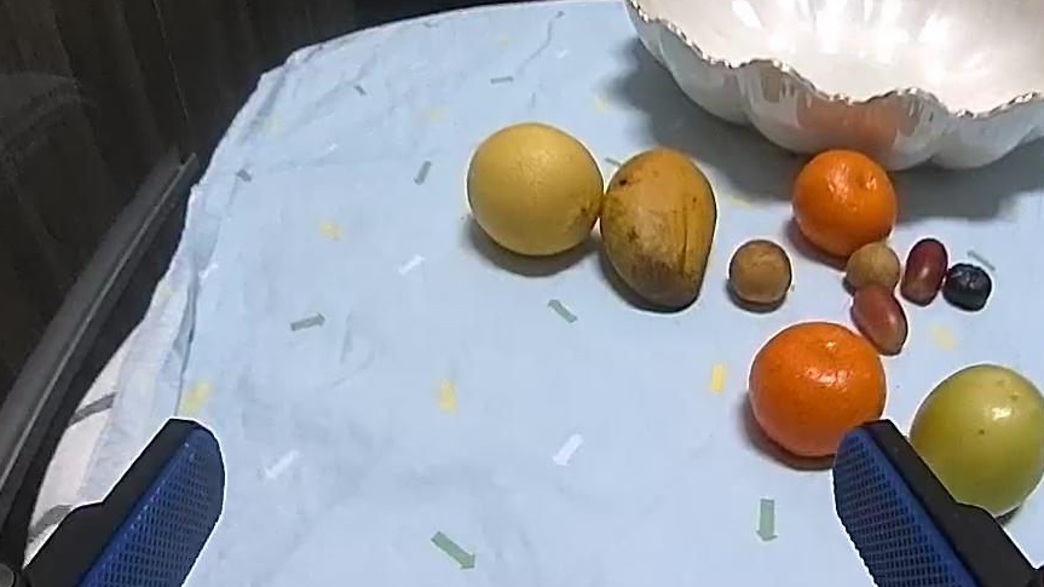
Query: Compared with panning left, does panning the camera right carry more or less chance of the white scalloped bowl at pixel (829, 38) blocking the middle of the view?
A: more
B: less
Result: A
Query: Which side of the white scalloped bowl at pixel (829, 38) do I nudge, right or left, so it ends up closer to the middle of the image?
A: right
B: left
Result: A
